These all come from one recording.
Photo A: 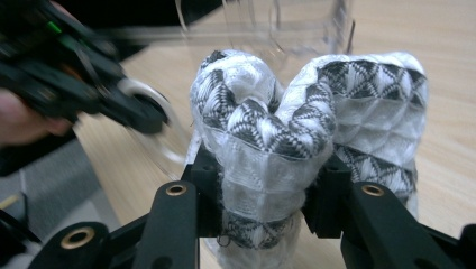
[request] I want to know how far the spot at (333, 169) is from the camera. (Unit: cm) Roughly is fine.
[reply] 7
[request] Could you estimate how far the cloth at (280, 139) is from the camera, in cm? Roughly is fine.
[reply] 6
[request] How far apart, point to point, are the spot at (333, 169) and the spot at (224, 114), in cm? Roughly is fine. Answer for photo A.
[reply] 4
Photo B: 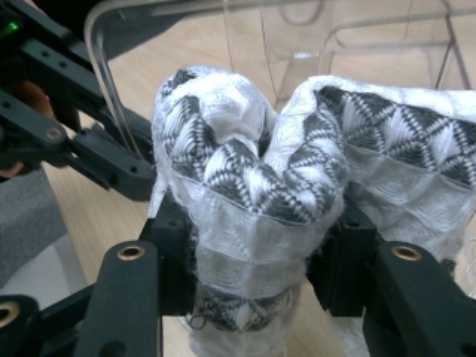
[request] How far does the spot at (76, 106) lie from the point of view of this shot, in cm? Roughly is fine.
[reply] 16
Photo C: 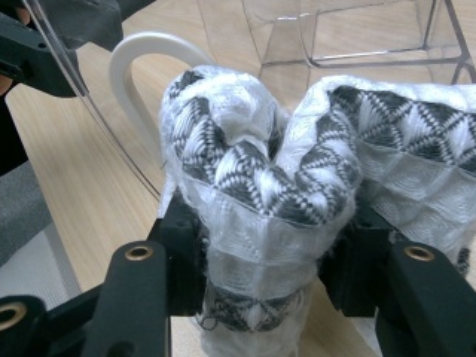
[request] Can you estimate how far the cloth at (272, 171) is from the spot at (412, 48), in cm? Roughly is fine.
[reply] 23
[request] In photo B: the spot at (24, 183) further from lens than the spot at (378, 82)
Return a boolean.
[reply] True
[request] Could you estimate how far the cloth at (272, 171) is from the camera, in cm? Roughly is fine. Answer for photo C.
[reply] 6
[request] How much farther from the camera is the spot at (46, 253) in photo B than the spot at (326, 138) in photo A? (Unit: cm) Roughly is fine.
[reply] 24
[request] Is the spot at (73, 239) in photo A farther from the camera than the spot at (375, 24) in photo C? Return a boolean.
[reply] False
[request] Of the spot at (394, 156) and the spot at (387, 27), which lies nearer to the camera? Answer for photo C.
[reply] spot at (394, 156)
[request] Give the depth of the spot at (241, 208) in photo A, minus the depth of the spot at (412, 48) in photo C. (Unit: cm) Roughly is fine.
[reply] -17
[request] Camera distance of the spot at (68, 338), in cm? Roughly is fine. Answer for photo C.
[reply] 6
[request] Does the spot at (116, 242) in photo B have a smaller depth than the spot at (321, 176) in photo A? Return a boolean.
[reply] False
